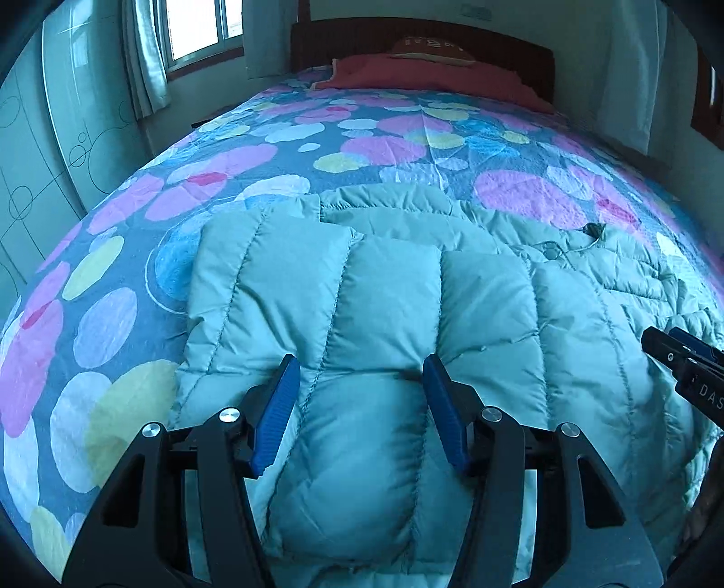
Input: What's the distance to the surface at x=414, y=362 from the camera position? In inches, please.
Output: 4.6 inches, roughly.
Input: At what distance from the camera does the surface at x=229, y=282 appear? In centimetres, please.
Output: Roughly 12.6 centimetres from the viewpoint.
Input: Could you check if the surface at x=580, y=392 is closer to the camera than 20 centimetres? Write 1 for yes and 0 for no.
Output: 1
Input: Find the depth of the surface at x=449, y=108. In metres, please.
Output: Roughly 0.572 metres from the viewpoint.
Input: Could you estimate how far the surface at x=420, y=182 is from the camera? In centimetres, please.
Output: Roughly 28.1 centimetres from the viewpoint.
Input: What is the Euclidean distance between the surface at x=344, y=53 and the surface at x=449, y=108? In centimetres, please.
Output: Estimated: 98.5 centimetres.
